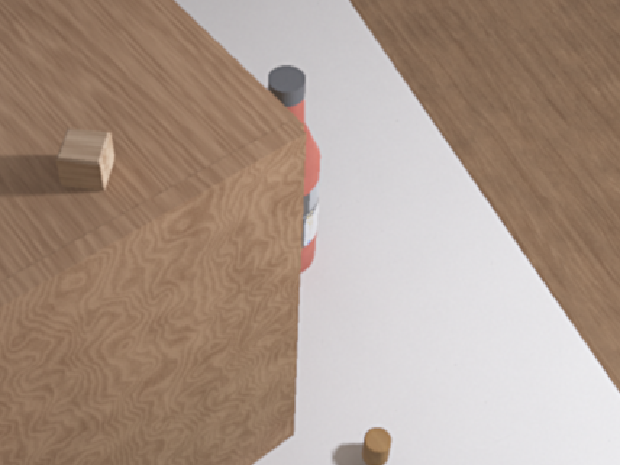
### Tell me the distance from the camera to the spot at pixel [294, 346]. Roughly is fine.
84 cm

### closer to camera: the block at pixel [86, 158] or the cylinder at pixel [375, 446]?
The block

### Can you measure the block at pixel [86, 158] to the cylinder at pixel [375, 446]? Roughly is fine.
41 cm

### does the spot at pixel [119, 115] sit further than 50 cm away from the lens
(Y/N)
Y

### what is distance of the spot at pixel [609, 361] to the camera
Roughly is fine.
173 cm

### From where this photo was taken, how far away is the spot at pixel [6, 219]? Roughly is fine.
61 cm

